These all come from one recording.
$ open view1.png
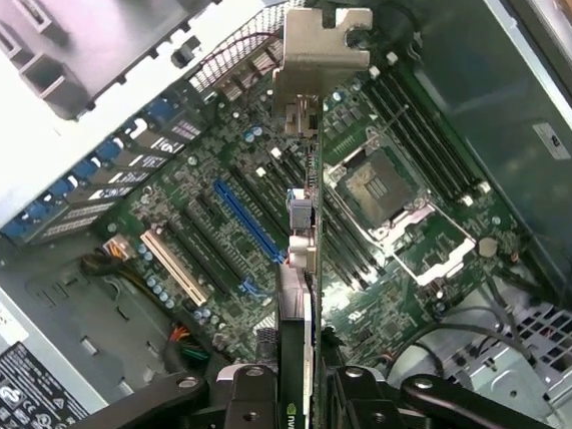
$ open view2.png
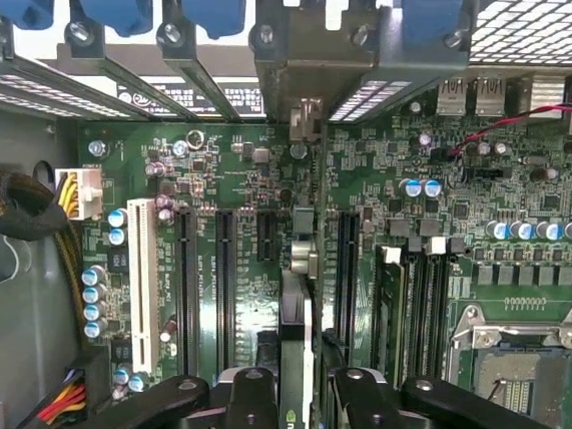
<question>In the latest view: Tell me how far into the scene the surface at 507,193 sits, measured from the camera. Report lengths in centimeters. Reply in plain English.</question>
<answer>The camera is 20.0 centimetres from the surface at 507,193.</answer>
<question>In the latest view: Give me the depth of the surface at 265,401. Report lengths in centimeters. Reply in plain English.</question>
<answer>Looks like 9.1 centimetres.</answer>
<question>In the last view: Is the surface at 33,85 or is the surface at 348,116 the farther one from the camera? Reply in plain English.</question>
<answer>I think the surface at 348,116.</answer>
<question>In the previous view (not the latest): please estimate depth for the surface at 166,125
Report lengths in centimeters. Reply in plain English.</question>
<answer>Its depth is about 26.0 centimetres.</answer>
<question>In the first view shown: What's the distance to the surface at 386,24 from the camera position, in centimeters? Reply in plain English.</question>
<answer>34.9 centimetres.</answer>
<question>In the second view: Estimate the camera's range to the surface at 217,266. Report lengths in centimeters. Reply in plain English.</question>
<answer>Somewhere near 20.1 centimetres.</answer>
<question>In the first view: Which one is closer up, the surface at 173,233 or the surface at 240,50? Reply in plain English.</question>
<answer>Looks like the surface at 240,50.</answer>
